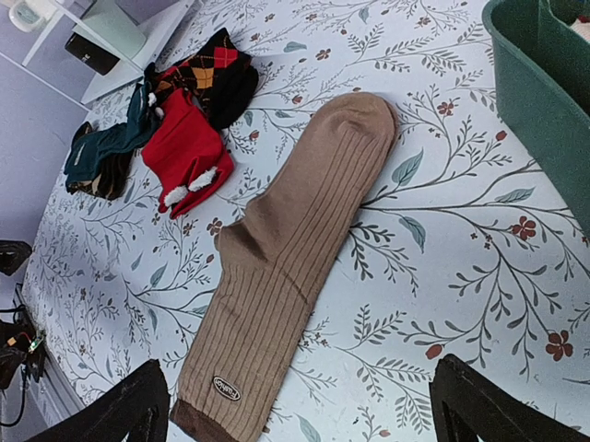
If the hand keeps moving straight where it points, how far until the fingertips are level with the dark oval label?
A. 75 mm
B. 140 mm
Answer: A.
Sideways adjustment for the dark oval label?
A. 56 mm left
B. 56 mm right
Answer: A.
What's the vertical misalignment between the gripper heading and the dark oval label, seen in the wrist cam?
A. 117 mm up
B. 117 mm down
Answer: B.
